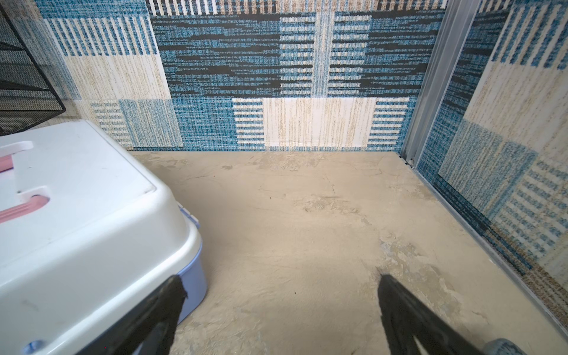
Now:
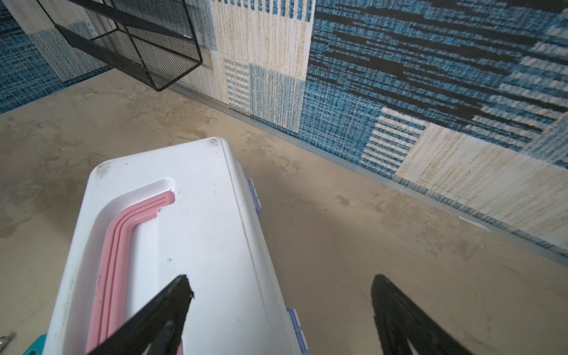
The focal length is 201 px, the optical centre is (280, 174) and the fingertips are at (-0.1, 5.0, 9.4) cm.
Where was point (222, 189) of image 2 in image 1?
[87, 135]
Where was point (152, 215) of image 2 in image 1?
[6, 165]
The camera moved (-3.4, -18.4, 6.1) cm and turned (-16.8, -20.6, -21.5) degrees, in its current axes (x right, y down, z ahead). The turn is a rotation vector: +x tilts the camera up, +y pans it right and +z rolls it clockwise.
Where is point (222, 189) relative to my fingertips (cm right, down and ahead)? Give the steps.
Same point in image 1: (87, 135)
Lens distortion: small
Without the rotation = (87, 135) rotated by (16.8, 20.6, 21.5) degrees = (210, 33)
Disparity in y = 33 - 189 = -156 px
Pixels from centre = 33 - 174 = -141 px
Depth = (focal length · move down - pixels from centre · move ahead) / disparity = (201 · (-18.4) - (-141) · 6.1) / (-156) = (-3698.4 - (-860.1)) / (-156) = -2838.3 / (-156) = 18.2 cm
Right of the camera ≈ -5.3 cm
Down from the camera ≈ 1.2 cm
Offset = (right, down, depth) - fingertips = (-5.3, 1.2, 18.2) - (-0.1, 5.0, 9.4) = (-5.2, -3.8, 8.8) cm
Is that point where the fingertips would close? no
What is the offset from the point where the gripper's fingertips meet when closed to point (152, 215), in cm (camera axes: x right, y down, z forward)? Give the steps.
Same point in image 1: (6, 165)
Lens distortion: small
Without the rotation = (6, 165) rotated by (16.8, 20.6, 21.5) degrees = (157, 47)
Disparity in y = 47 - 215 = -168 px
Pixels from centre = 47 - 174 = -127 px
Depth = (focal length · move down - pixels from centre · move ahead) / disparity = (201 · (-18.4) - (-127) · 6.1) / (-168) = (-3698.4 - (-774.7)) / (-168) = -2923.7 / (-168) = 17.4 cm
Right of the camera ≈ -11.2 cm
Down from the camera ≈ 3.3 cm
Offset = (right, down, depth) - fingertips = (-11.2, 3.3, 17.4) - (-0.1, 5.0, 9.4) = (-11.1, -1.7, 8.0) cm
Is that point where the fingertips would close? no
